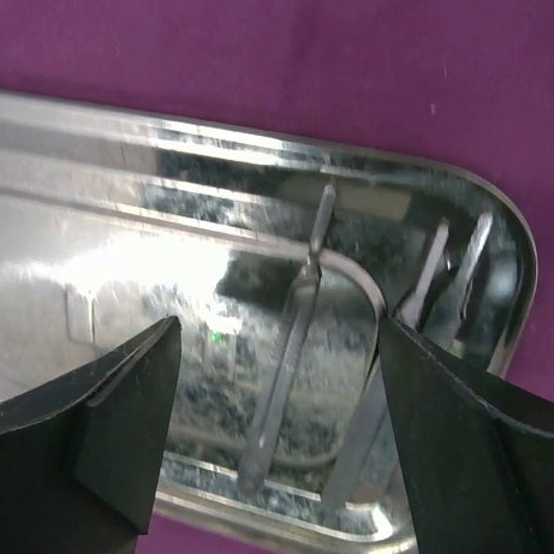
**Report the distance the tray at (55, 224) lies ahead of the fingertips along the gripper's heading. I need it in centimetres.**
4.2

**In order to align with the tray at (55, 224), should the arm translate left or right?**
left

